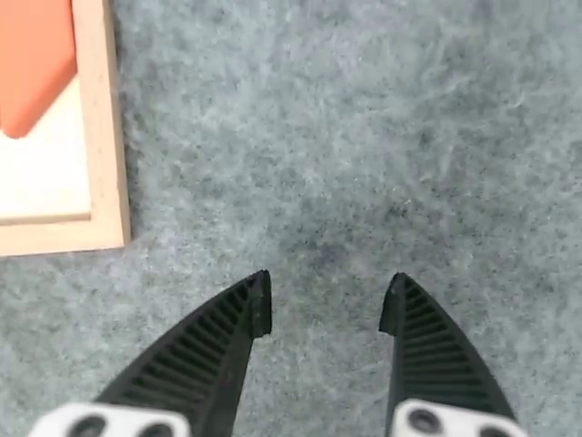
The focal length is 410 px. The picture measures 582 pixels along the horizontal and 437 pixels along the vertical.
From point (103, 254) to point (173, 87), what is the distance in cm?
6.2

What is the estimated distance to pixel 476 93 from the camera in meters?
0.151

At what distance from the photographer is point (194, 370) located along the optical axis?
89 millimetres

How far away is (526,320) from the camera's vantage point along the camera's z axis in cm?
15.8

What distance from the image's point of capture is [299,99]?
14.6 centimetres

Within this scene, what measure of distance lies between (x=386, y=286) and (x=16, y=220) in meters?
0.130

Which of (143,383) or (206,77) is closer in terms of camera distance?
(143,383)

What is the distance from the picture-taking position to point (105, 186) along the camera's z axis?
0.438ft

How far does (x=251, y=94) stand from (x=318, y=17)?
3.6cm

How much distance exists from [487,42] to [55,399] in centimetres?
20.0

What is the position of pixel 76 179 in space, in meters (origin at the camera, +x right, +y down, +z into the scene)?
(-0.075, -0.013, 0.139)

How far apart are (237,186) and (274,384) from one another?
0.240ft

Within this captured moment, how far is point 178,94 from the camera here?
0.142 metres

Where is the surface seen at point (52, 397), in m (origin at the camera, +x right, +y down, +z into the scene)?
(-0.086, 0.062, 0.143)

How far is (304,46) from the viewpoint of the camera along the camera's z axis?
14.5 cm

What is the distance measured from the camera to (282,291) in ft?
0.487

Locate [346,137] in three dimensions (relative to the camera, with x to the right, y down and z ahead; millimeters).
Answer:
(17, -29, 148)

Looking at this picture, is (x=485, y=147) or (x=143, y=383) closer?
(x=143, y=383)

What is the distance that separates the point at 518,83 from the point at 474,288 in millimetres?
78

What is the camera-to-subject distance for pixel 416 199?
152 millimetres

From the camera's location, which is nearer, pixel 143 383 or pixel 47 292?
pixel 143 383
